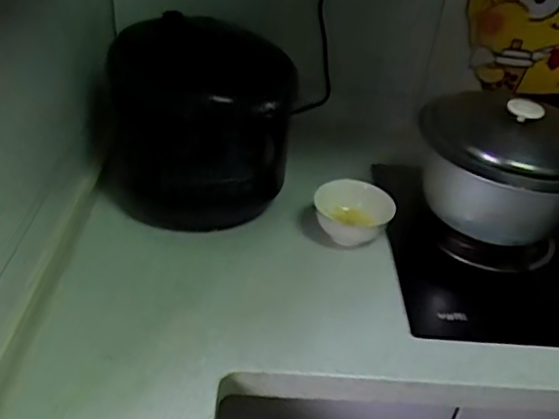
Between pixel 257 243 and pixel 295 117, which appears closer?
pixel 257 243

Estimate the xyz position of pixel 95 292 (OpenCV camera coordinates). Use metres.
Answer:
(-0.239, 0.108, 0.749)

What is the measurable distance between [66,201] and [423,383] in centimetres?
55.1

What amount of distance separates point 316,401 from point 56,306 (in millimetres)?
349

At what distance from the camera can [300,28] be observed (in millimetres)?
873

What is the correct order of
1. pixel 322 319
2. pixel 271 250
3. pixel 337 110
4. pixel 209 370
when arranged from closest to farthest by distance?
pixel 209 370, pixel 322 319, pixel 271 250, pixel 337 110

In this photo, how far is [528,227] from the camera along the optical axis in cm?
81.4

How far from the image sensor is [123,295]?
753 millimetres

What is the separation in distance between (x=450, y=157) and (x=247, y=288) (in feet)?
1.096

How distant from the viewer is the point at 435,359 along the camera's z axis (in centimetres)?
73.7

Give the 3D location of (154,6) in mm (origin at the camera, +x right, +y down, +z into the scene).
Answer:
(-218, -356, 1009)

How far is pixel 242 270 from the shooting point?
82.9 centimetres

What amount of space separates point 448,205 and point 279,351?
1.091ft

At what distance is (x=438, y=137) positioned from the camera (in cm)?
79.8

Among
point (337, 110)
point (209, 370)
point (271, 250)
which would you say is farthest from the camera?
point (337, 110)

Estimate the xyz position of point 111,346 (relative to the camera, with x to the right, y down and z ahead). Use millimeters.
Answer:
(-203, 166, 697)

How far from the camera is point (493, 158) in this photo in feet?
2.491

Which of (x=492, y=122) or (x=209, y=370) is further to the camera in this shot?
(x=492, y=122)

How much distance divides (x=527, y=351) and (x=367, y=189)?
332 millimetres

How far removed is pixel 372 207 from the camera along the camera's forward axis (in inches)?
35.77

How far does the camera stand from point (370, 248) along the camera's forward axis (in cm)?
89.0

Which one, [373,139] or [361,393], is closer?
[361,393]

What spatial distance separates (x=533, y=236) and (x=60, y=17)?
0.730 metres
